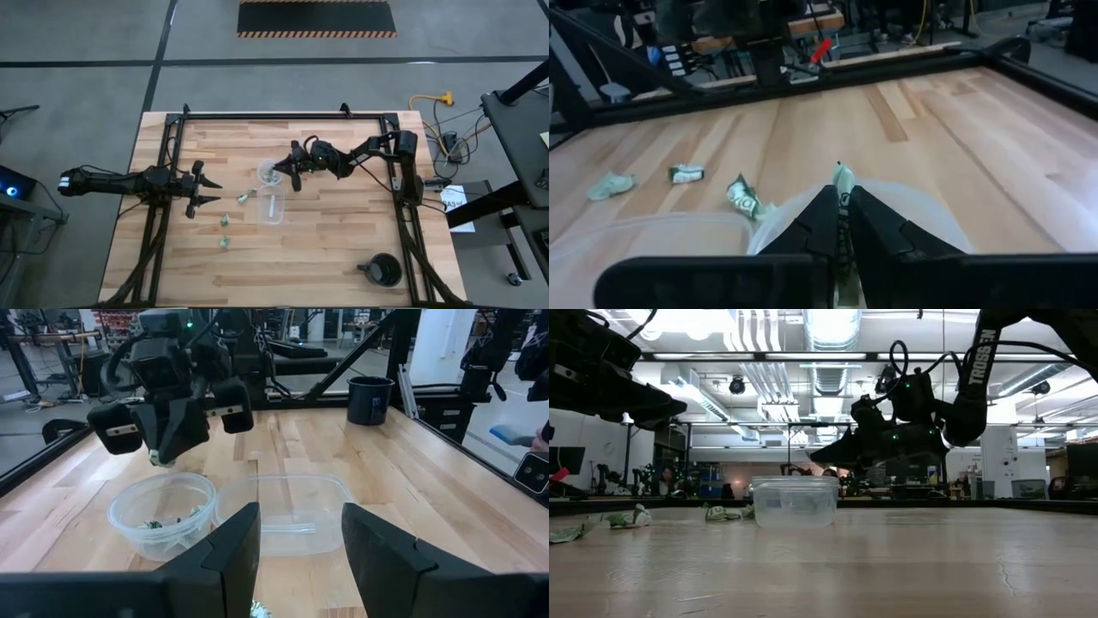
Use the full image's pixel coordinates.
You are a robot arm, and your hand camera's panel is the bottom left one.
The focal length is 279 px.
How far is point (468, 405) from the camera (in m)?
0.836
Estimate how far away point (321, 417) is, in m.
0.732
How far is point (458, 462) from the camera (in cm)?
50.9
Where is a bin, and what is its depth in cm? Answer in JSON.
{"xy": [163, 511], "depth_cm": 40.1}
